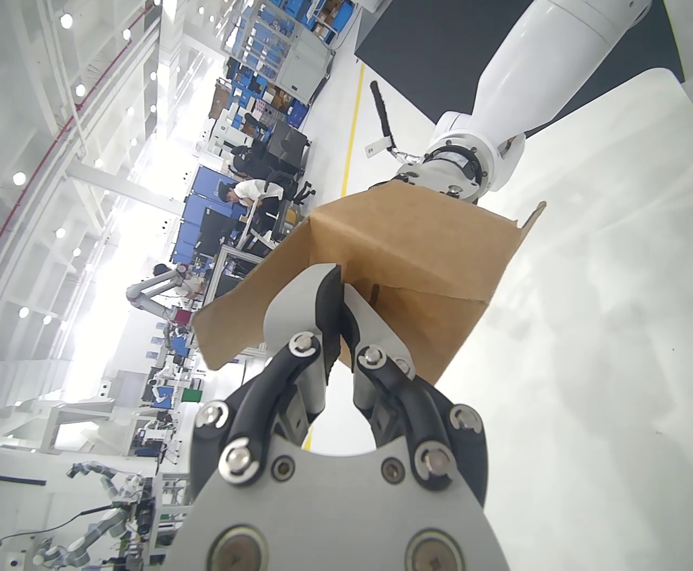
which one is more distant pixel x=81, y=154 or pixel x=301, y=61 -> Pixel x=81, y=154.
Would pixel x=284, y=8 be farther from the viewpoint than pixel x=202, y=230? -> Yes.
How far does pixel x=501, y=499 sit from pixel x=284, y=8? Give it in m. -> Roughly 7.97 m.
